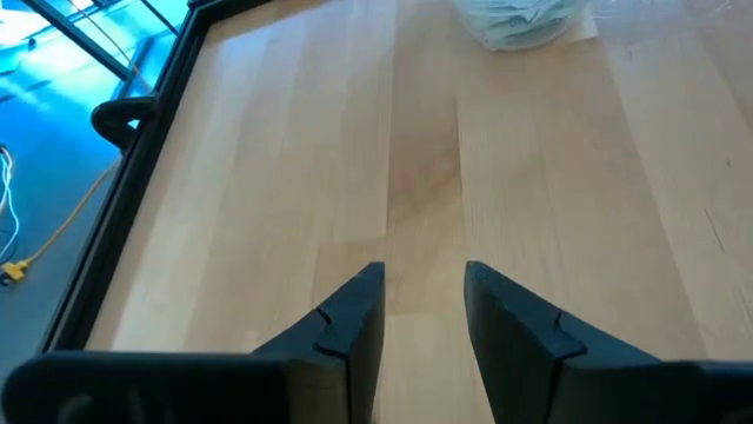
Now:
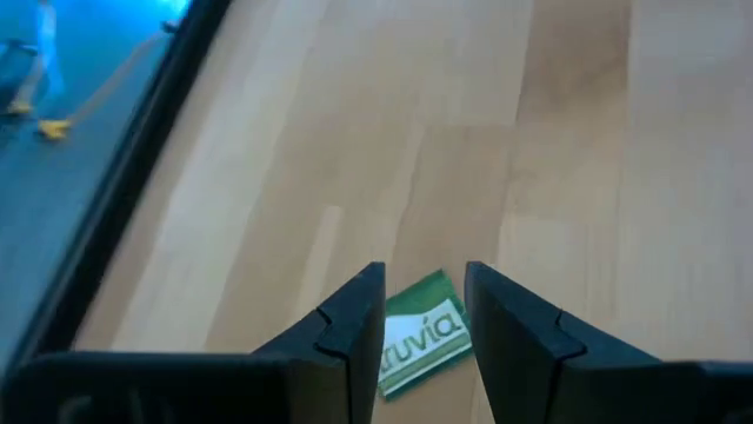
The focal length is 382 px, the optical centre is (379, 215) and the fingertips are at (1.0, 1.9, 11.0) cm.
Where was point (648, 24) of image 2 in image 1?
[471, 134]
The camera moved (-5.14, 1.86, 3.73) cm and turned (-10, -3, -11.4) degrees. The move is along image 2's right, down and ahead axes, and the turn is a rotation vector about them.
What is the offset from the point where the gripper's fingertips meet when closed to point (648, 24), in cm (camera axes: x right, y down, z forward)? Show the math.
In image 1: (471, 134)
Lens distortion: small
With the camera's turn undone = (471, 134) rotated by (10, 3, 11.4) degrees = (520, 83)
Parallax in x = 520 - 648 = -128 px
Pixels from centre = 520 - 379 = 141 px
Depth = (focal length * move right - pixels from centre * move ahead) / parallax = (382 * (-5.14) - 141 * 3.73) / (-128) = (-1963.48 - 525.93) / (-128) = -2489.41 / (-128) = 19.4 cm
Right of the camera ≈ 13.8 cm
Down from the camera ≈ -9.8 cm
Offset = (right, down, depth) - fingertips = (13.8, -9.8, 19.4) - (1.0, 1.9, 11.0) = (12.8, -11.7, 8.4) cm
Would the fingertips close on that exact spot? no
